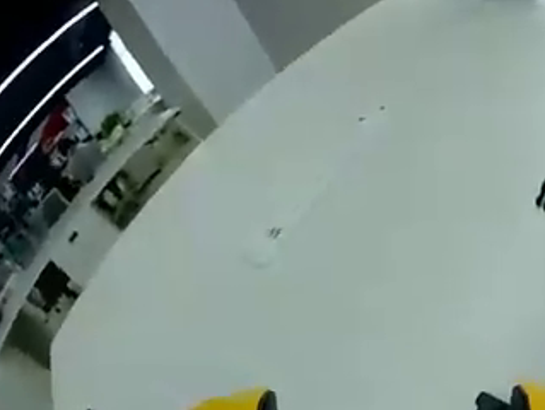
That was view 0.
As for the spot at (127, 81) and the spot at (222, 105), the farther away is the spot at (127, 81).
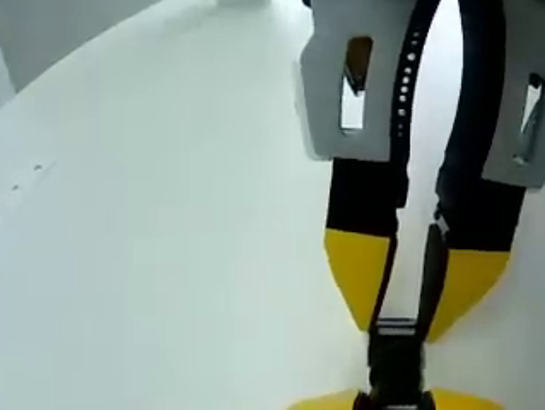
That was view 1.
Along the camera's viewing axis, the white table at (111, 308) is 0.6 feet out.
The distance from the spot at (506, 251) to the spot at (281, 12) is 2.0 feet.
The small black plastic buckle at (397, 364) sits 0.4 feet from the camera.
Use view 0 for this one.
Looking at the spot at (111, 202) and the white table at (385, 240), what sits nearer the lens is the white table at (385, 240).
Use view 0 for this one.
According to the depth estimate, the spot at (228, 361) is 1.0 feet from the camera.
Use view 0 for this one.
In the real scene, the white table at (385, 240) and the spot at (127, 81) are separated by 15.2 feet, point to point.
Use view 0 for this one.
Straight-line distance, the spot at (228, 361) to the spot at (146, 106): 14.2 feet.
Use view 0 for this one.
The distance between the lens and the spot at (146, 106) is 13.5 feet.
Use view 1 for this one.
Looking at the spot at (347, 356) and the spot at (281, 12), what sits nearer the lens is the spot at (347, 356).
